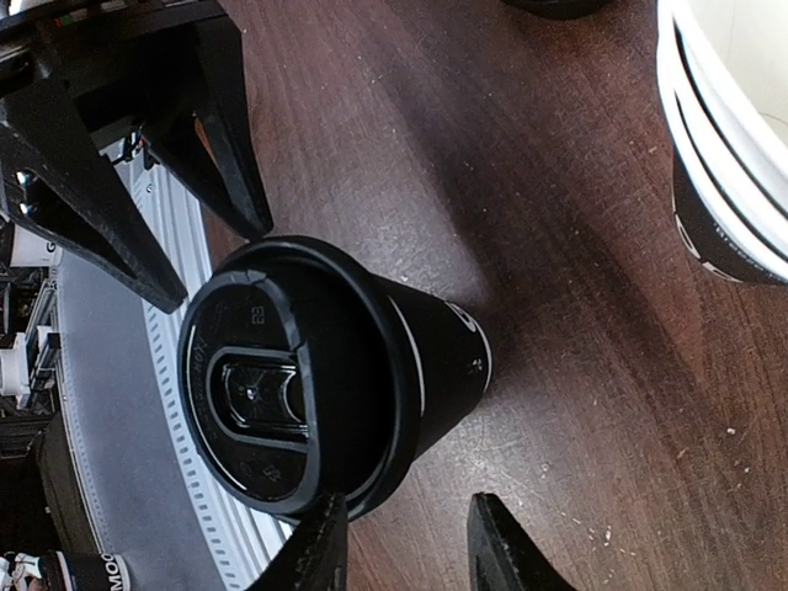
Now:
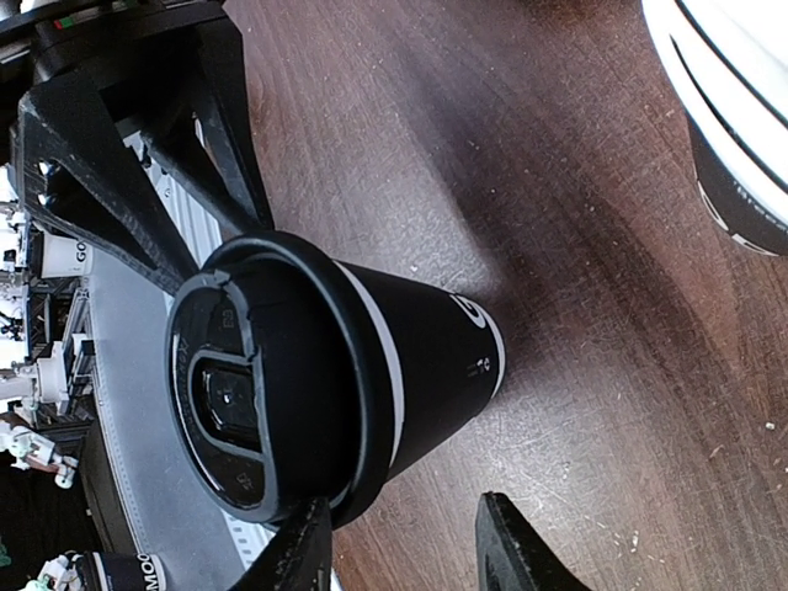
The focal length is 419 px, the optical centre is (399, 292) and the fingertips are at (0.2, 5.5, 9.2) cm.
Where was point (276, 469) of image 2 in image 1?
[320, 457]
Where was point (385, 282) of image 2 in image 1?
[394, 288]
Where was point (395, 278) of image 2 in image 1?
[399, 285]
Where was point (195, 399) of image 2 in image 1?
[213, 395]
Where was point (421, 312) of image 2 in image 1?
[428, 315]
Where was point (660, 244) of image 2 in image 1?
[637, 267]
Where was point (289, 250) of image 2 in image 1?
[320, 253]
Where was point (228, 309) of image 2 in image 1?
[258, 306]
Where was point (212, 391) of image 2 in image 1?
[232, 388]
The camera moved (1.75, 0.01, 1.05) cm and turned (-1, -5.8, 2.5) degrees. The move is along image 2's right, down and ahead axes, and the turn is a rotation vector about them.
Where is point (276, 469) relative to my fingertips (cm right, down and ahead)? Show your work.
In image 1: (320, 457)
Lens distortion: large, but it mostly cancels out here
Corrected for the turn = (320, 457) rotated by (1, 5.8, -2.5) degrees = (371, 449)
Disparity in x = 371 - 276 = 95 px
Pixels from centre = 371 - 399 = -28 px
Depth = (focal length × move right - pixels from centre × move ahead) / disparity = (419 × 1.75 - (-28) × 1.05) / 95 = (733.25 - (-29.4)) / 95 = 762.65 / 95 = 8.0 cm
Right of the camera ≈ -2.6 cm
Down from the camera ≈ 3.7 cm
From the fingertips = (right, down, depth) - fingertips = (-2.6, 3.7, 8.0) - (0.2, 5.5, 9.2) = (-2.8, -1.8, -1.2) cm
Would closing now pinch that exact spot? no
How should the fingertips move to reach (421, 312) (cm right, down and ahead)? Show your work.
In image 1: (428, 315)
Lens distortion: small
Corrected for the turn = (428, 315) rotated by (1, 5.8, -2.5) degrees = (472, 306)
Disparity in x = 472 - 421 = 51 px
Pixels from centre = 472 - 399 = 73 px
Depth = (focal length × move right - pixels from centre × move ahead) / disparity = (419 × 1.75 - 73 × 1.05) / 51 = (733.25 - 76.65) / 51 = 656.6 / 51 = 12.9 cm
Right of the camera = (x - centre x) × depth / focal length = (421 - 399) × 12.9 / 419 = 0.7 cm
Down from the camera = (y - centre y) × depth / focal length = (312 - 292) × 12.9 / 419 = 0.6 cm
From the fingertips = (right, down, depth) - fingertips = (0.7, 0.6, 12.9) - (0.2, 5.5, 9.2) = (0.5, -4.9, 3.7) cm
Would closing now pinch that exact spot? no
